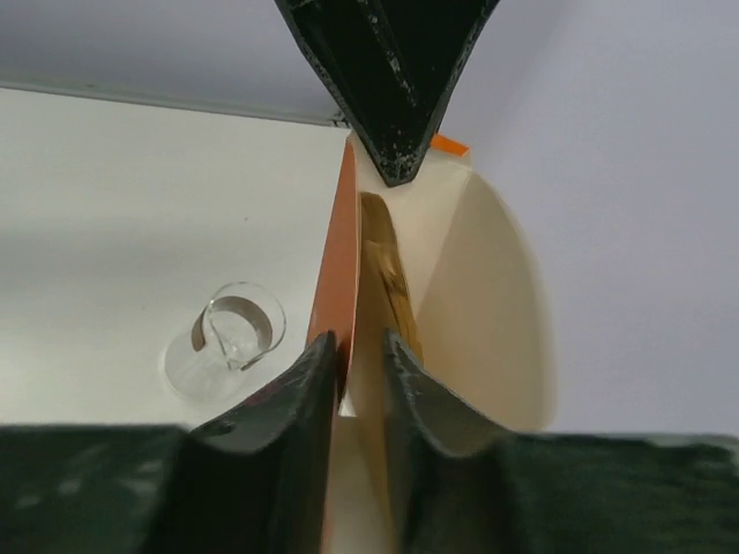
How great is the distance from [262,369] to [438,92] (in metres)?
0.442

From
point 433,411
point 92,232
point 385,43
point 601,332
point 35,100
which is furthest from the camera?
point 601,332

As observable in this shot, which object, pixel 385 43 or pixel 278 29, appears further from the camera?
pixel 278 29

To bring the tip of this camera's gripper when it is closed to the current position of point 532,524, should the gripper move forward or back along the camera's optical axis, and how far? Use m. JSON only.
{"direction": "back", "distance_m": 0.109}

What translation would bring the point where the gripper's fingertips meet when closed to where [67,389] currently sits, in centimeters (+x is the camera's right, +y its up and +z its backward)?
(-27.6, -8.1, -26.6)

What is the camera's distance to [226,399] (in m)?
0.494

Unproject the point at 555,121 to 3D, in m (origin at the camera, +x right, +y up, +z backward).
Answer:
(0.262, 0.224, -0.632)

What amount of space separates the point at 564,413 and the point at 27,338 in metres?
0.683

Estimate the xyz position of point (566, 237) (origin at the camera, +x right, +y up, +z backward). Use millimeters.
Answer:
(281, 62, -643)

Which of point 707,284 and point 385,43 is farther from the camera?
point 707,284

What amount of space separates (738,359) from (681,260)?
12.9 cm

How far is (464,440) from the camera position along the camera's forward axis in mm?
69

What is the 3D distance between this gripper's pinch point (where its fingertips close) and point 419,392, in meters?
0.054

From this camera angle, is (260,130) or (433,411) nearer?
(433,411)

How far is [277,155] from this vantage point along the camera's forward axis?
720 millimetres

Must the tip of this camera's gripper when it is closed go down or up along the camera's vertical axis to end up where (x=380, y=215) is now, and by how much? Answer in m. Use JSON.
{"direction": "up", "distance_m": 0.046}

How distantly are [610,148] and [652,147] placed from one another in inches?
1.95

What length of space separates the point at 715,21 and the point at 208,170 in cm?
63.4

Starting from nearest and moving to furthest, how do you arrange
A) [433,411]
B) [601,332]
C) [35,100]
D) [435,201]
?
[433,411] → [435,201] → [35,100] → [601,332]

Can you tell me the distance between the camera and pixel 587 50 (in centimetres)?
59.0

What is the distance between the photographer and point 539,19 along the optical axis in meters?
0.628

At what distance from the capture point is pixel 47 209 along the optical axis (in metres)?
0.479

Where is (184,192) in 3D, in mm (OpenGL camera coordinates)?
(-241, 115, -587)

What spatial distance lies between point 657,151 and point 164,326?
61.7 cm

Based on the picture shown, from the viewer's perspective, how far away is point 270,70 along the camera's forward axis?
0.750 meters

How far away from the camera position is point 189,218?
574mm

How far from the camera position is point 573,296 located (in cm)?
64.7
